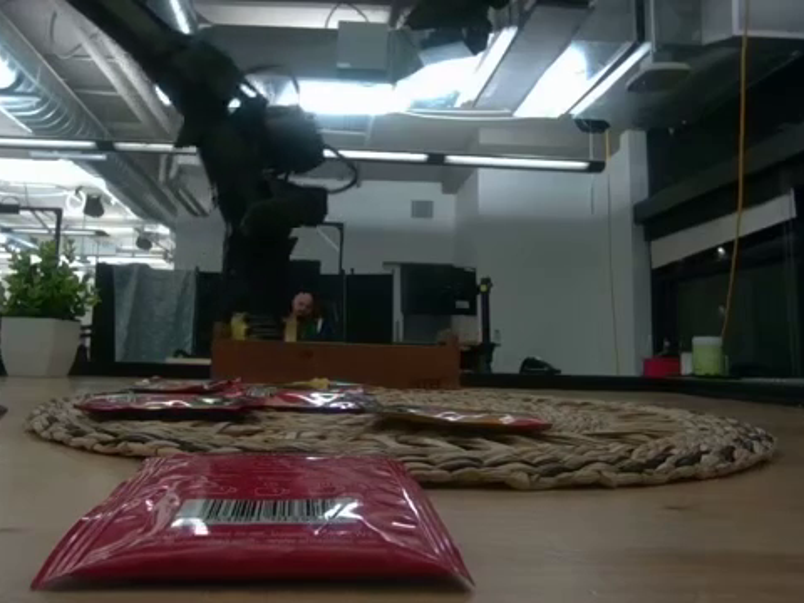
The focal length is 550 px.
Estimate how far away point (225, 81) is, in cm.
53.9
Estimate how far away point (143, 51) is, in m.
0.534
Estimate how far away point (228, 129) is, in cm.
55.0
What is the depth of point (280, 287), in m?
0.554
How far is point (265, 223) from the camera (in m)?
0.475
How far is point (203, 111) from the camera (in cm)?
56.4
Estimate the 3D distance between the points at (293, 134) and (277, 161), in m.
0.033
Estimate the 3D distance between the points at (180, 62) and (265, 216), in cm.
18.4
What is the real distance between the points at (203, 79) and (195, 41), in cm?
3.9
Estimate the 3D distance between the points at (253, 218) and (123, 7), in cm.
24.3
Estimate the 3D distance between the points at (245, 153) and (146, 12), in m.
0.158
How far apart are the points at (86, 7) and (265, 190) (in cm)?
23.6
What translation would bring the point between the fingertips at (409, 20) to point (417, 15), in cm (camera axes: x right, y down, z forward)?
0.7, -0.1, -0.7
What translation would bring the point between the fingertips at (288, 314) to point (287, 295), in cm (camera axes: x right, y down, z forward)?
-0.1, -1.9, -0.6
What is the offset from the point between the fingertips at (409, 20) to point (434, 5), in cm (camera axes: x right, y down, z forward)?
2.2, -0.8, -1.3
